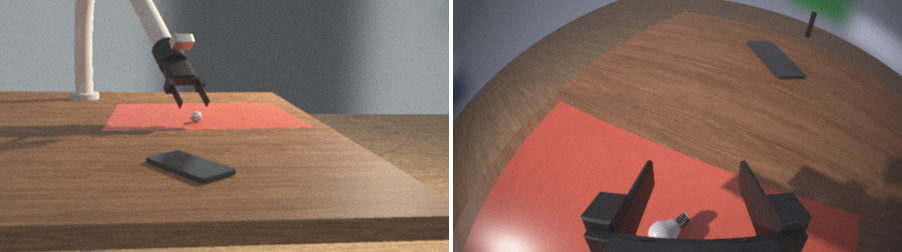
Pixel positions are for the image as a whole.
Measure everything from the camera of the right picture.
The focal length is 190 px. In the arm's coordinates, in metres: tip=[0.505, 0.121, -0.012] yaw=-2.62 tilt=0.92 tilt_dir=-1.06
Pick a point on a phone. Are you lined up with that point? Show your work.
Phone: pixel (775, 60)
Where the gripper would land if it went straight down: (695, 195)
Offset right in the picture ≈ 0.153 m
Offset up in the picture ≈ 0.249 m
Picture right, in the arm's axes = (cos(yaw), sin(yaw)) = (cos(-2.62), sin(-2.62)) = (-0.867, -0.498)
Picture up, in the arm's axes = (-sin(yaw), cos(yaw)) = (0.498, -0.867)
Move = offset right × picture right + offset up × picture up = 0.153 × (-0.867, -0.498) + 0.249 × (0.498, -0.867) = (-0.009, -0.292) m
Target = tip + move = (0.505, 0.121) + (-0.009, -0.292) = (0.496, -0.171) m
Distance to move = √((-0.009)² + (-0.292)²) = 0.292 m
Lined up (within 0.02 m)? 0.292 ≥ 0.02, so no
